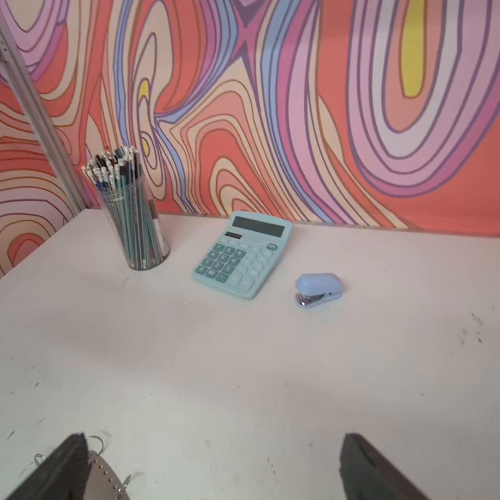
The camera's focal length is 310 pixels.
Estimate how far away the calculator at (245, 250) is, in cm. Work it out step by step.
True size ≈ 15.4 cm
Opposite edges: (219, 290), (269, 215)
Apparent size = √((269 − 219)² + (290 − 215)²) = 90 px
Distance from the camera = focal length × true size / apparent size = 310 × 15.4 / 90 = 53.0 cm
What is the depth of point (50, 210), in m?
0.80
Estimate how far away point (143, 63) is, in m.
0.56
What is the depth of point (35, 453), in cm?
35.7
